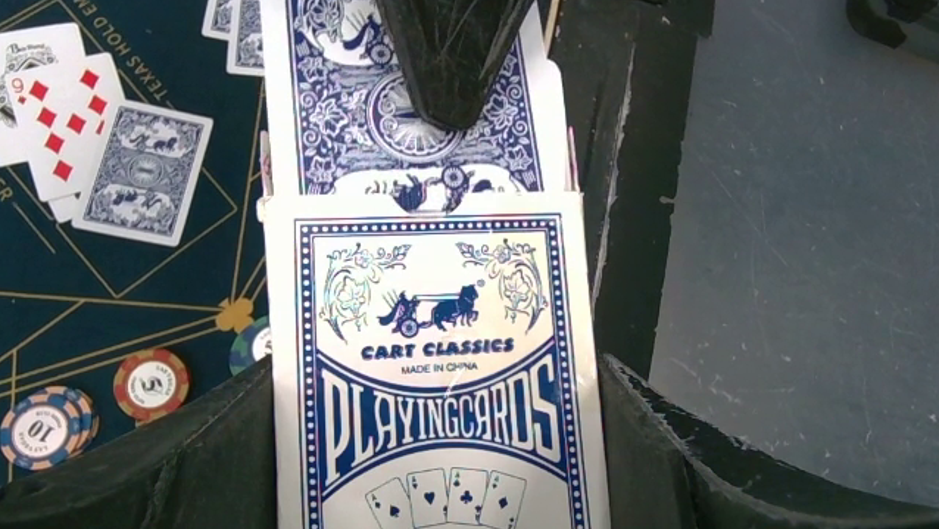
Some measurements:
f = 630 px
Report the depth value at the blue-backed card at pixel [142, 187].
Approximately 39.4 centimetres.
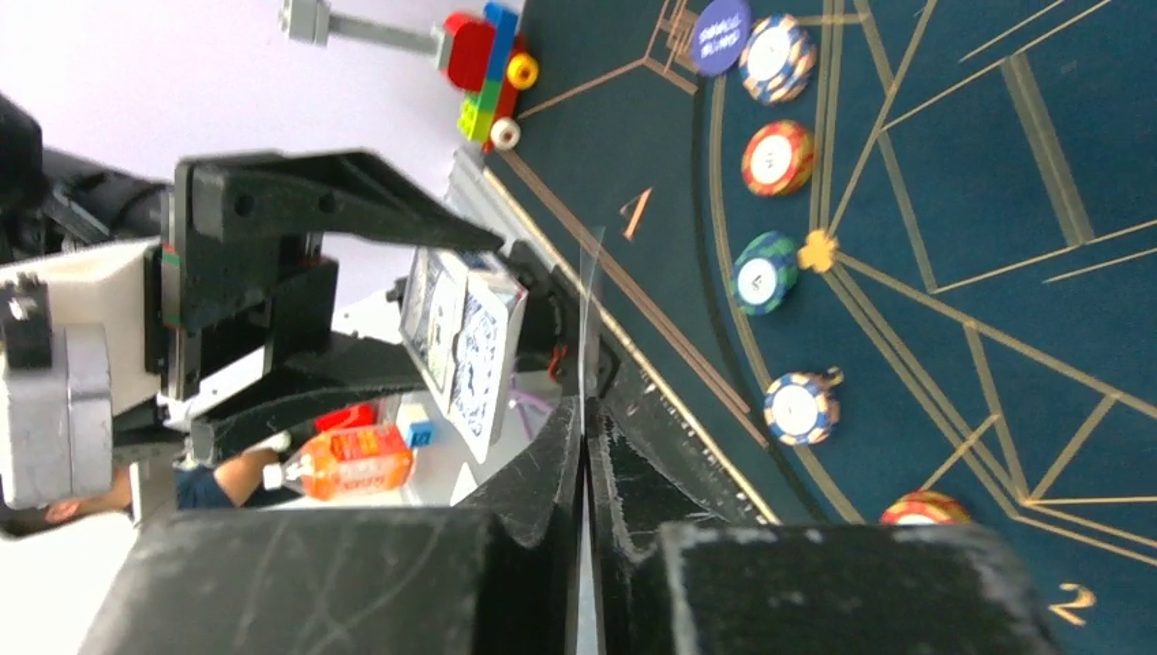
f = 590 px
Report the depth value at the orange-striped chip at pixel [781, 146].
Approximately 33.8 centimetres.
